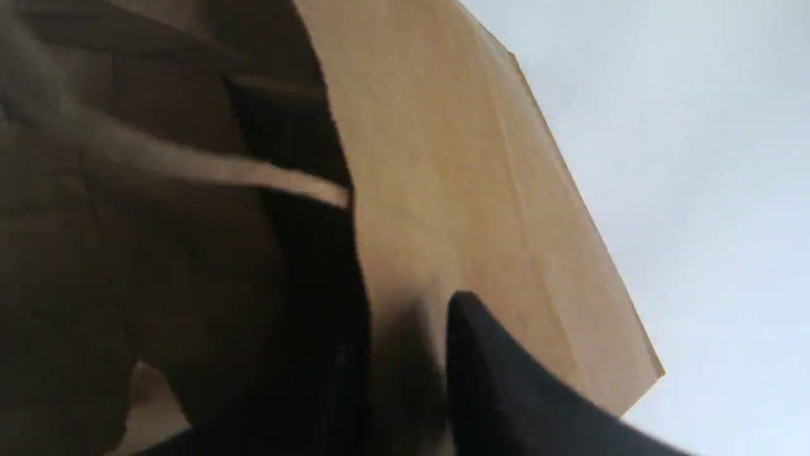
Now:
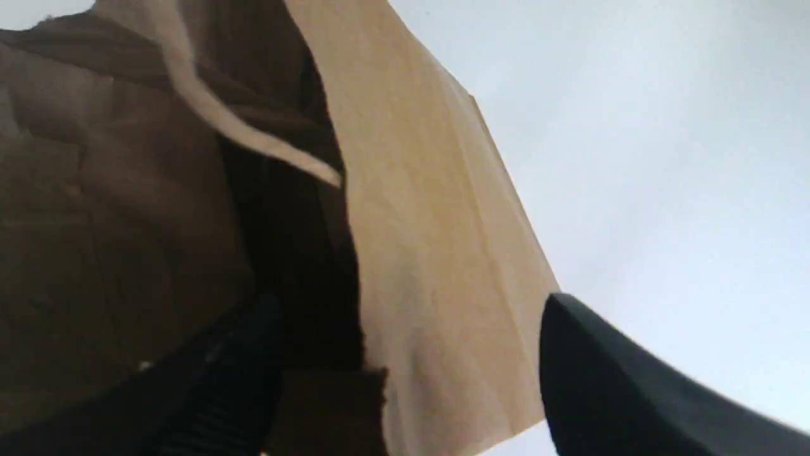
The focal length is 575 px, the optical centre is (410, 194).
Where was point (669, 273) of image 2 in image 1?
[741, 259]
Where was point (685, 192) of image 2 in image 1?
[762, 167]
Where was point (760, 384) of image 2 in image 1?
out of view
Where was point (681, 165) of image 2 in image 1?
[759, 136]
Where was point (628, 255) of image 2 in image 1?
[693, 237]
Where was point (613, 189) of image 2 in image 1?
[678, 162]
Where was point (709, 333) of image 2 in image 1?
[785, 327]
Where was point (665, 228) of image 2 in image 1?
[738, 208]
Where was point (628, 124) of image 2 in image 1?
[697, 89]
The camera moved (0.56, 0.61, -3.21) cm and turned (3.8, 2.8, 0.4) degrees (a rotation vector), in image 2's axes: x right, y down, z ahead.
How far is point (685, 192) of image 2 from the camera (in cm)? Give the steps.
Same point in image 1: (762, 167)
Lens distortion: small
Corrected for the turn = (762, 167) rotated by (-3.8, -2.8, -0.4) degrees = (724, 203)
Parallax in x = 724 - 685 = 39 px
Pixels from centre = 724 - 410 = 314 px
Depth = (focal length * move right - pixels from centre * move ahead) / parallax = (575 * 0.56 - 314 * (-3.21)) / 39 = (322 - (-1007.94)) / 39 = 1329.94 / 39 = 34.1 cm
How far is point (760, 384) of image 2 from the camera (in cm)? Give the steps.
Same point in image 1: out of view, so can't triangulate
Depth by eye: about 31.1 cm
